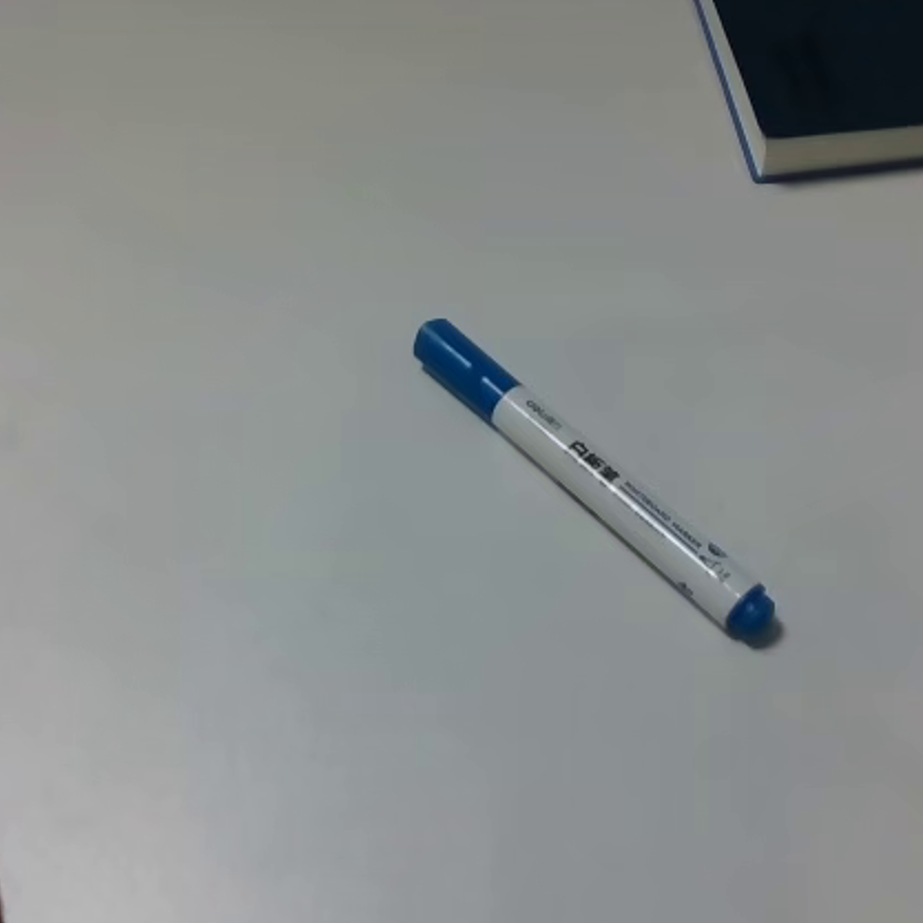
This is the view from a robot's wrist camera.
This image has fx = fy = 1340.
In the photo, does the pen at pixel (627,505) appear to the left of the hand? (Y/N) N
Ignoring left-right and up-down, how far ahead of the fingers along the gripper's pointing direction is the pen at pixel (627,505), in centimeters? That'd be 24.9 cm.
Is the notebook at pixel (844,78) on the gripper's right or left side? Going by the photo, right.
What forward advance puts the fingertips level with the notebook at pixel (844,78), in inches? Roughly 15.6 in.
